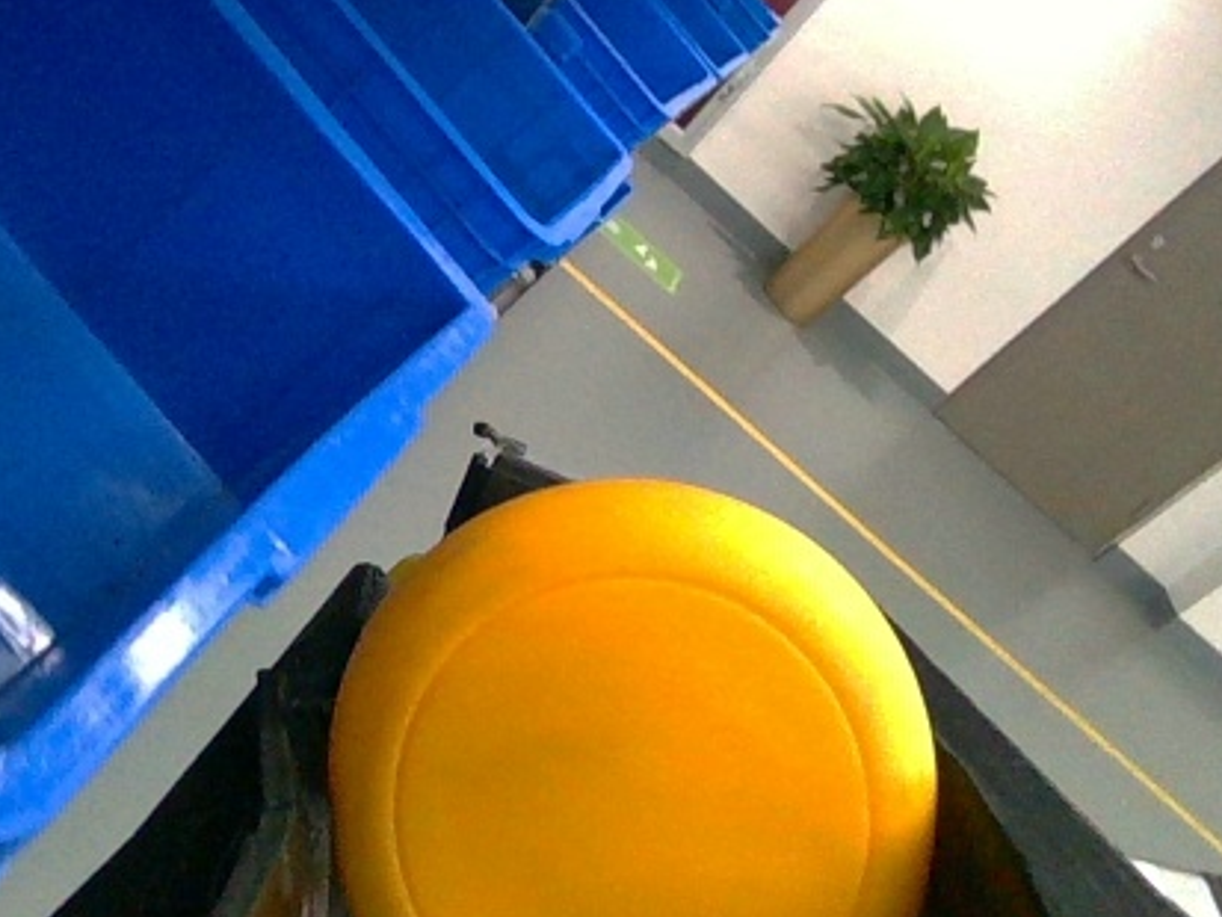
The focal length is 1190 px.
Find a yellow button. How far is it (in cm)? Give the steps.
Position in the image: (640, 794)
Opposite edges: (332, 760), (933, 760)
Size in the image = 933 − 332 = 601 px
Actual size ≈ 3.6 cm
Distance from the camera = focal length × actual size ÷ size in the image = 1190 × 3.6 ÷ 601 = 7.1 cm
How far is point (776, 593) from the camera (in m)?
0.07
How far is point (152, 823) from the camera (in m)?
0.07
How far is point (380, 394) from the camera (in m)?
0.44
